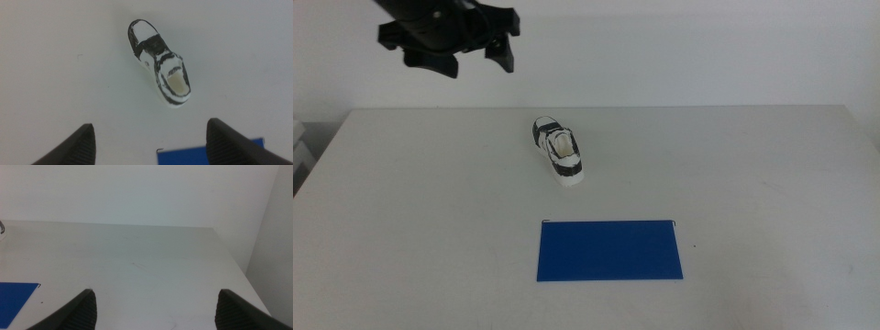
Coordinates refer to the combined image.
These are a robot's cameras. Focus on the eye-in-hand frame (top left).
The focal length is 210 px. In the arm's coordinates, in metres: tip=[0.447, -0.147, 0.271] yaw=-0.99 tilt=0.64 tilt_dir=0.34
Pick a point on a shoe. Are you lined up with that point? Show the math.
Shoe: at (159, 64)
Where the gripper would land if lowered straight down: (127, 134)
Offset right in the image: about 0.046 m
Offset up in the image: about 0.099 m
Image right, in the arm's axes = (cos(yaw), sin(yaw)) = (cos(-0.99), sin(-0.99)) = (0.549, -0.836)
Image up, in the arm's axes = (-sin(yaw), cos(yaw)) = (0.836, 0.549)
Move = offset right * image right + offset up * image up = 0.046 * (0.549, -0.836) + 0.099 * (0.836, 0.549) = (0.108, 0.016) m
Goal = tip + move = (0.447, -0.147) + (0.108, 0.016) = (0.555, -0.131) m
Length of the move = sqrt(0.108^2 + 0.016^2) = 0.109 m
Lined up (within 0.02 m)? 0.109 >= 0.02, so no
